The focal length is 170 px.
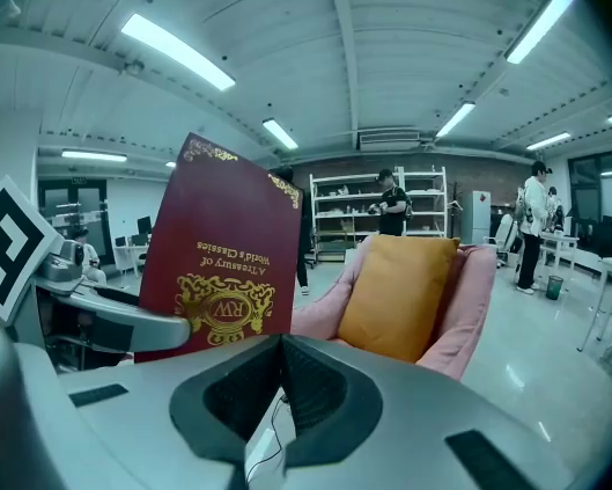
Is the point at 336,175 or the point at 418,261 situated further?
the point at 336,175

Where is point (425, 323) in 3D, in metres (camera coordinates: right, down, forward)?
(0.396, 0.250, 0.494)

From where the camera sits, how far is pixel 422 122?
8.911 ft

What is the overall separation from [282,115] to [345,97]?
3.484ft

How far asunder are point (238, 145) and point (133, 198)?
11.142 feet

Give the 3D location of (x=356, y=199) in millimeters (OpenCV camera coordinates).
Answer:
(1145, -1008, 3850)

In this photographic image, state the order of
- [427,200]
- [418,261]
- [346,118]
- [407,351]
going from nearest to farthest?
[407,351]
[418,261]
[346,118]
[427,200]

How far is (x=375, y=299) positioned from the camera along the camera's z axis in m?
0.64

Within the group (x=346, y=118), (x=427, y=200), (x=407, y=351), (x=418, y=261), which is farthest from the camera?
(x=427, y=200)

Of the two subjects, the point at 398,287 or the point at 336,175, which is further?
the point at 336,175

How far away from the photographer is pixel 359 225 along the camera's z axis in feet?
12.37

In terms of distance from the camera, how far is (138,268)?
336.9 centimetres

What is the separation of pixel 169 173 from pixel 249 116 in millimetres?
3225

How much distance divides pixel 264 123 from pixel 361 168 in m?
2.55

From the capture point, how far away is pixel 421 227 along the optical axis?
144.31 inches

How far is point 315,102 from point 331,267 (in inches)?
111.09

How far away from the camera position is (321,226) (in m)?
4.03

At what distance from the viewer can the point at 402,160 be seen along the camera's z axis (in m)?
3.69

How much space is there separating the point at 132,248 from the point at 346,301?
13.751ft

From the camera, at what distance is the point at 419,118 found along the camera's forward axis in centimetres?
262.0

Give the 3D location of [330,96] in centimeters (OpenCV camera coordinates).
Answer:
(41.5, -220.1, 219.3)

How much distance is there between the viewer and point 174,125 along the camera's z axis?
220.1 centimetres

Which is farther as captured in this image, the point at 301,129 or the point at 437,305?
the point at 301,129
